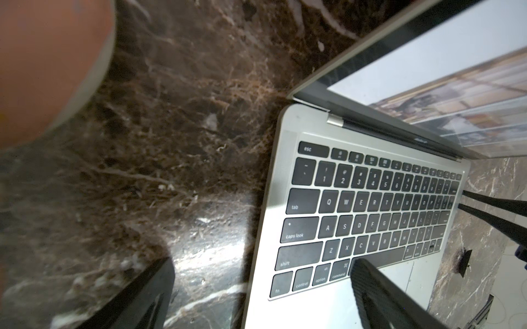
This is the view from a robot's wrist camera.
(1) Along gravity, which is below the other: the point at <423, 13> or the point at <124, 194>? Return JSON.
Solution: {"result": "point at <124, 194>"}
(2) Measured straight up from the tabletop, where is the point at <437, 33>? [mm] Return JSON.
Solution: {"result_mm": 64}
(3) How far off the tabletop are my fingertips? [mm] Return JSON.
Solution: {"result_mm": 24}
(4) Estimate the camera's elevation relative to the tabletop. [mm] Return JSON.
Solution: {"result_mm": 97}
